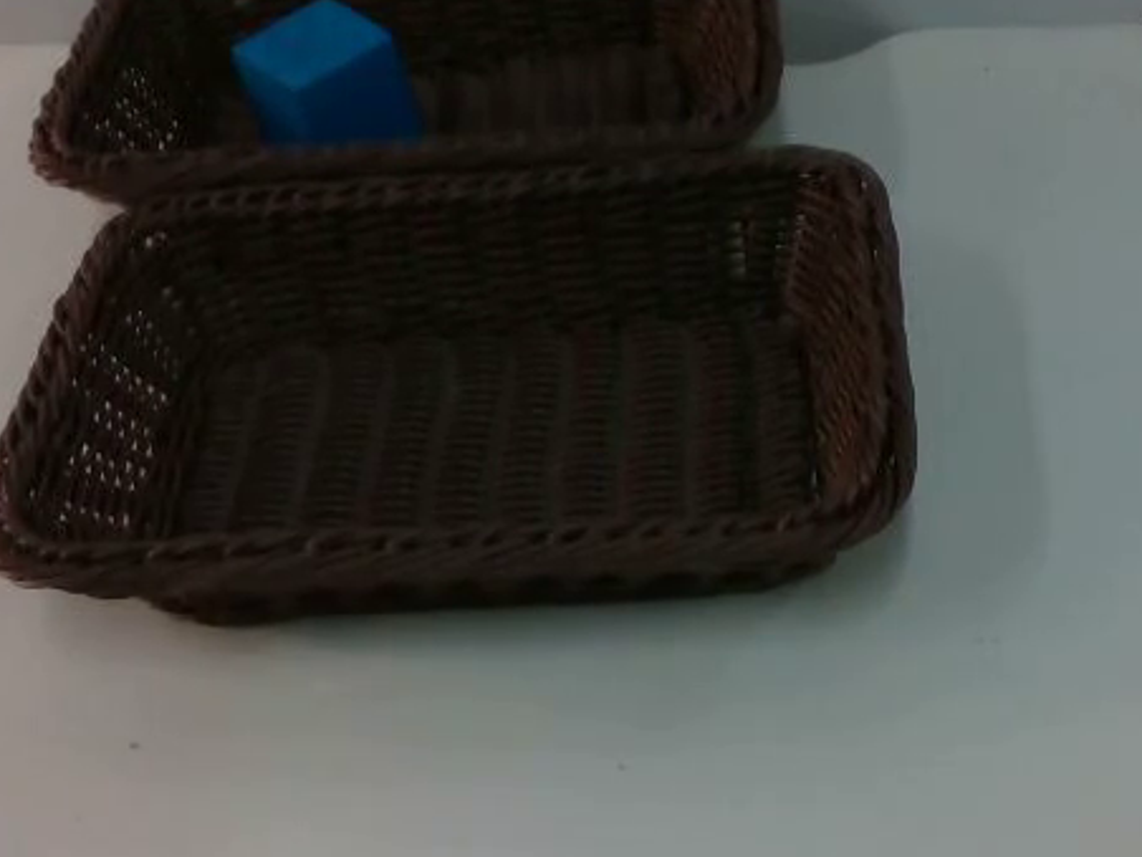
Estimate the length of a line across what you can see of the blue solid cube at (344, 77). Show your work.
True span ≈ 6.3 cm
Edge pixels: (257, 113), (398, 56)
Span in the image = √((398 − 257)² + (113 − 56)²) = 152 px
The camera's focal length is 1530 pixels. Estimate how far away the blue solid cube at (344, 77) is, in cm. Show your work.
Distance = focal length × true span ÷ span in the image = 1530 × 6.3 ÷ 152 = 63.4 cm
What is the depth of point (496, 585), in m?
0.498
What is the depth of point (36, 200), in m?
0.701
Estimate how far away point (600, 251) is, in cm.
57.5
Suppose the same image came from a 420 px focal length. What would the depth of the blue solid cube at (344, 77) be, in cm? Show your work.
Distance = focal length × true span ÷ span in the image = 420 × 6.3 ÷ 152 = 17.4 cm
